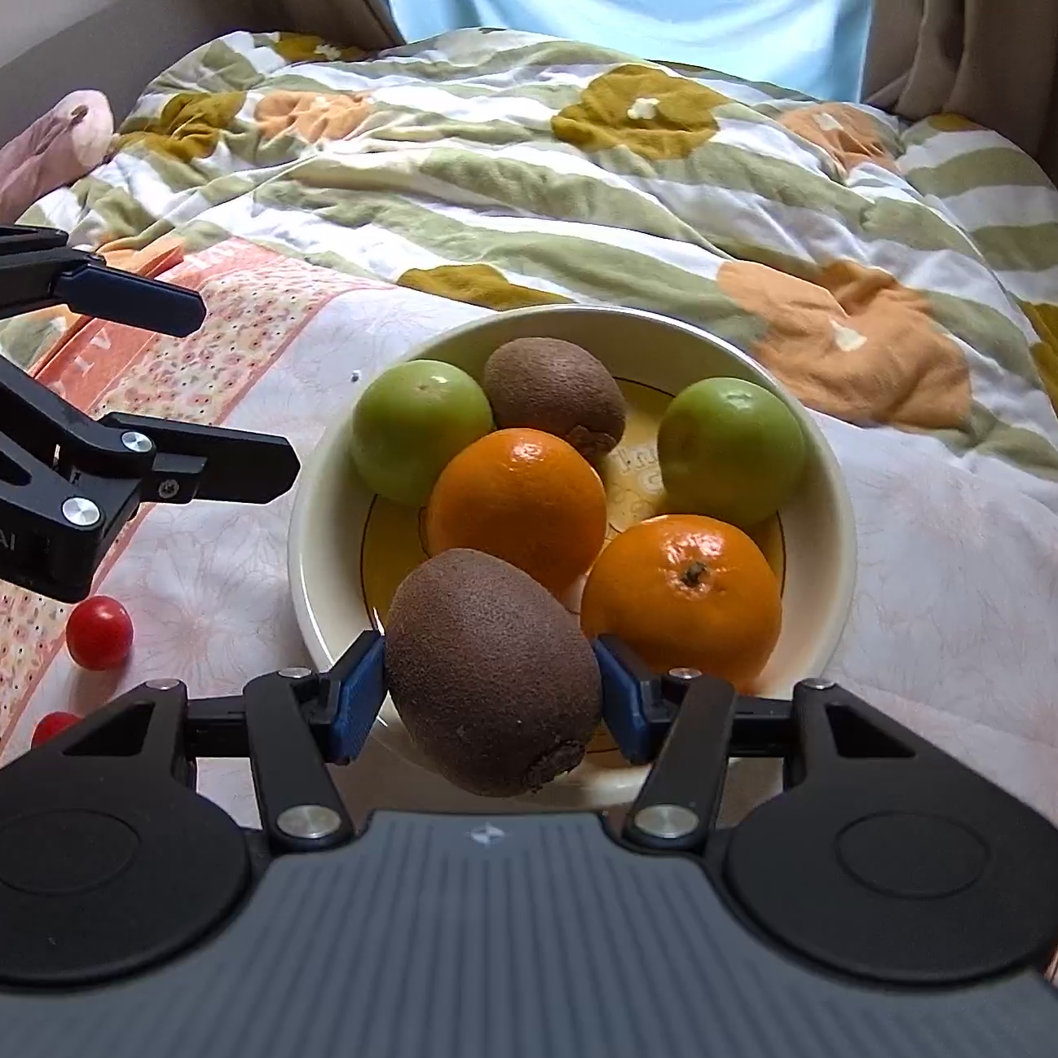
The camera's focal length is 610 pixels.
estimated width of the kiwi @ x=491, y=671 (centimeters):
4
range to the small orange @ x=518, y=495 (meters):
0.18
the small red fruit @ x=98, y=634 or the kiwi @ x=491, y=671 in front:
kiwi
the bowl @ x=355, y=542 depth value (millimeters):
234
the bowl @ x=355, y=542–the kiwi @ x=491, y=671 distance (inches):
5
